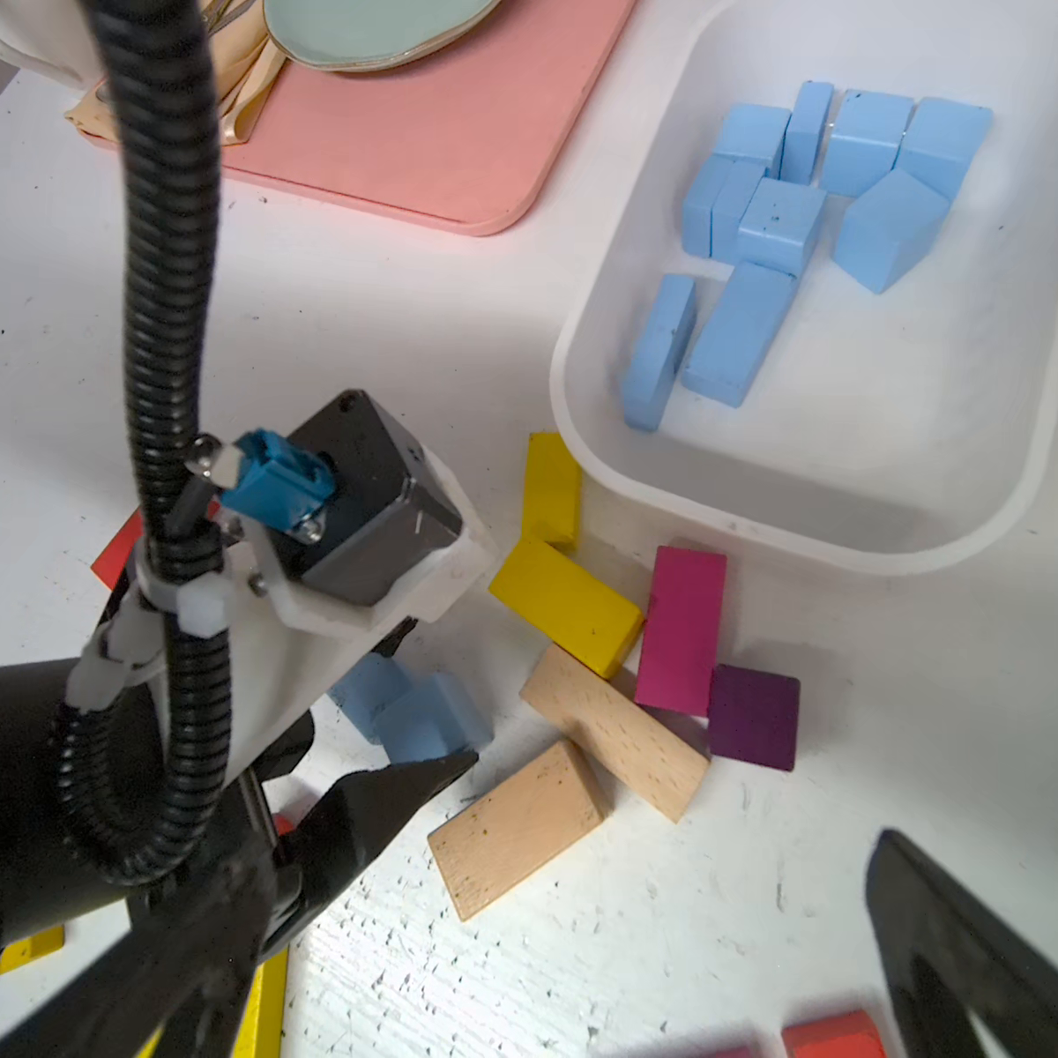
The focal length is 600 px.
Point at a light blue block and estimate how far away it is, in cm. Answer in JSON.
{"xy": [736, 336], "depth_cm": 26.8}
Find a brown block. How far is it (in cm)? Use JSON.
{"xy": [613, 729], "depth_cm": 22.8}
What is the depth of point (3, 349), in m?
0.390
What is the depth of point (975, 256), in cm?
27.2
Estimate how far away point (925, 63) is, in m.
0.268
